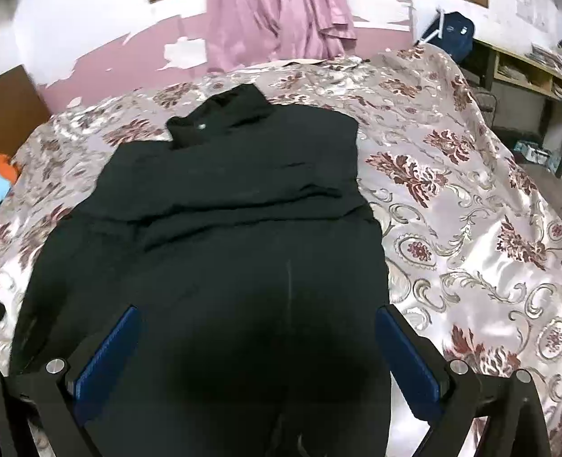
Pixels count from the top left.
How long would a straight line from the point at column 42, row 172 to the point at column 352, row 2 be? Measure in centimetres. Going straight from the point at column 42, row 172 to the point at column 352, row 2 covers 152.0 cm.
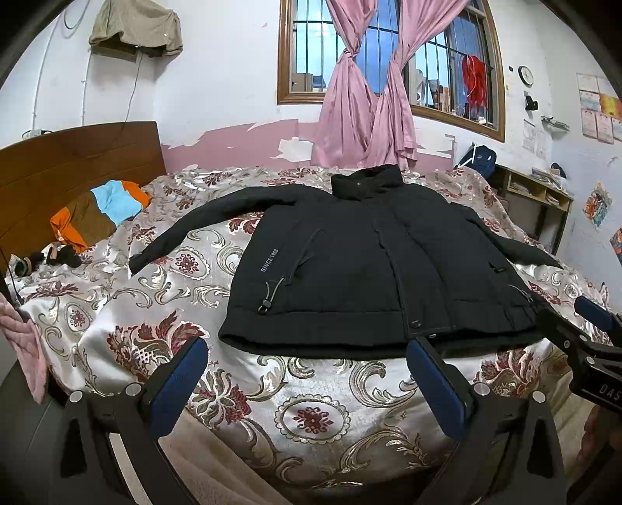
How long would a straight line from the point at column 352, row 357 to the point at column 488, row 177 be? Measure in centimetres. Going straight from the point at column 352, row 357 to the point at column 488, row 177 covers 160.9 cm.
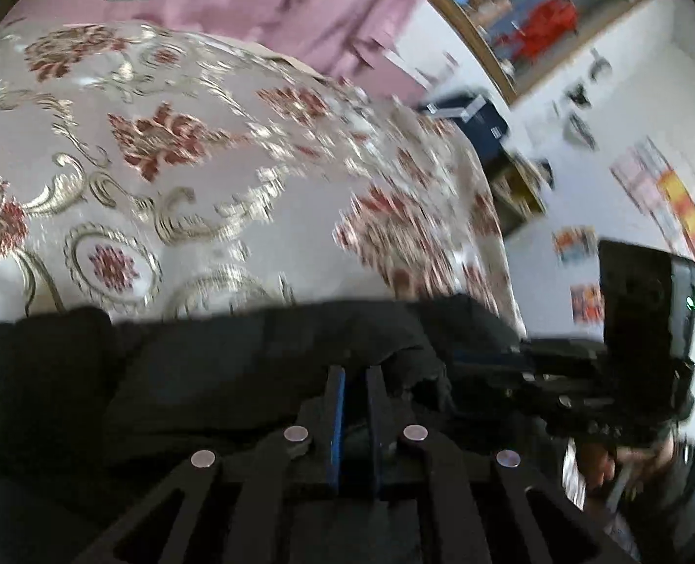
How long would a straight line from the point at column 583, row 328 to the point at column 348, row 128 be? Measure in centimetres. Going straight from the point at column 583, row 328 to the point at column 348, row 128 covers 213.4 cm.
